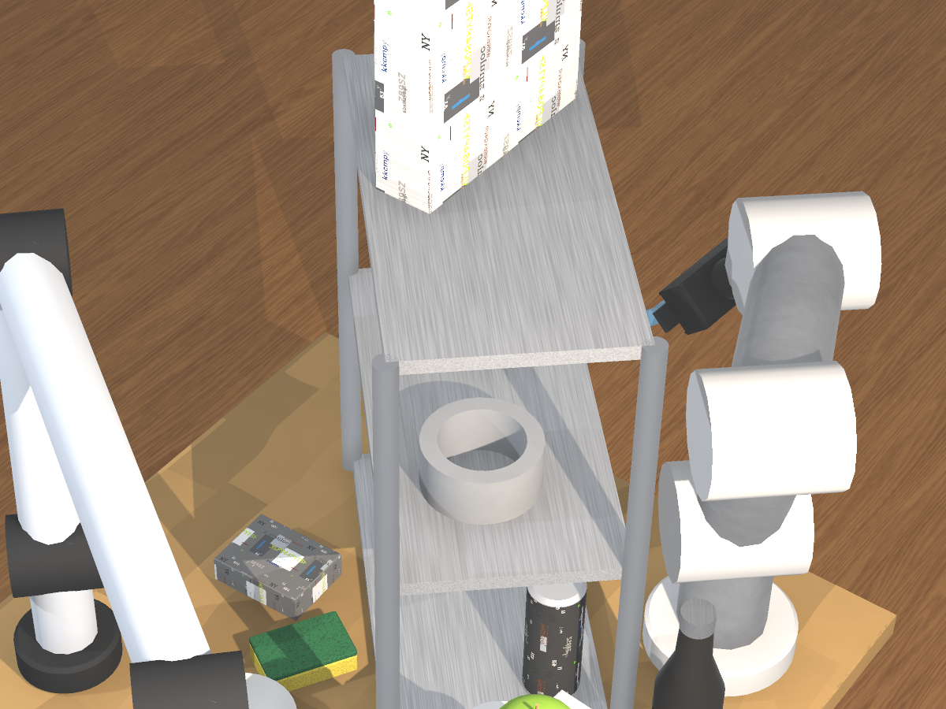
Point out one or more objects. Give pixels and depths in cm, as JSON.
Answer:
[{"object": "box", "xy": [277, 566], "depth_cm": 223.0}, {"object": "sponge", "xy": [304, 651], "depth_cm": 215.2}]

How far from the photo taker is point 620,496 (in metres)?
2.35

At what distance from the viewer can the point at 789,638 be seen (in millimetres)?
2165

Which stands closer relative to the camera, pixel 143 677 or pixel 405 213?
pixel 143 677

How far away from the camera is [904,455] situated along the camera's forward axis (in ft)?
10.95

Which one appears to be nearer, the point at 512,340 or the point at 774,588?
the point at 512,340

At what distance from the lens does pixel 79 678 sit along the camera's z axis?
6.986 feet

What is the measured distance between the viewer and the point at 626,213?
375.1cm

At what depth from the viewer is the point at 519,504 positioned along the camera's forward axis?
1.96 meters

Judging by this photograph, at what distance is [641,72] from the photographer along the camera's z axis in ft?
13.30

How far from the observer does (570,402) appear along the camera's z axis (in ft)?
6.81

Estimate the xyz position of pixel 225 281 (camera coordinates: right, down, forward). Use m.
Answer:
(-0.381, -0.112, 3.603)

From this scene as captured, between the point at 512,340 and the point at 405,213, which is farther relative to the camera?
the point at 405,213

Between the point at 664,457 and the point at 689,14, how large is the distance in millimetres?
1161

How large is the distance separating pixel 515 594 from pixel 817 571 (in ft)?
3.37

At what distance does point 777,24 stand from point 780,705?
2.24 metres

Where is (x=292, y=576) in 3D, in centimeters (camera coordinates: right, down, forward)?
(-17.2, 21.1, 222.1)

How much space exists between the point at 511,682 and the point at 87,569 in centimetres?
40.0
